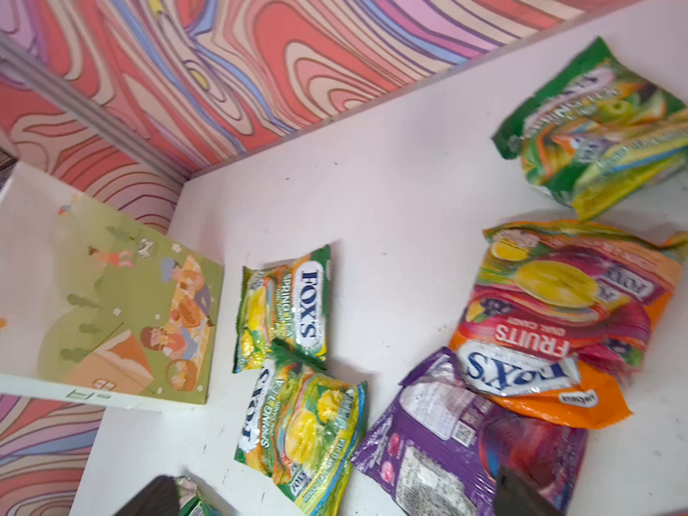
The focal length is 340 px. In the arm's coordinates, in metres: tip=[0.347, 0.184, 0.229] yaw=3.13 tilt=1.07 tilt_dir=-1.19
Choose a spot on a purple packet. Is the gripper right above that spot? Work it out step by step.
Purple packet: at (451, 449)
Spot straight below the gripper: (473, 488)
Error right in the picture ≈ -0.009 m
Error up in the picture ≈ 0.022 m
Picture right, in the arm's axes = (cos(yaw), sin(yaw)) = (cos(3.13), sin(3.13)) = (-1.000, 0.012)
Picture up, in the arm's axes = (-sin(yaw), cos(yaw)) = (-0.012, -1.000)
Move = error right × picture right + error up × picture up = -0.009 × (-1.000, 0.012) + 0.022 × (-0.012, -1.000) = (0.009, -0.022) m
Target = tip + move = (0.347, 0.184) + (0.009, -0.022) = (0.356, 0.162) m
Length of the move = √(0.009² + (-0.022)²) = 0.024 m
Lined up (within 0.02 m)? 0.024 ≥ 0.02, so no
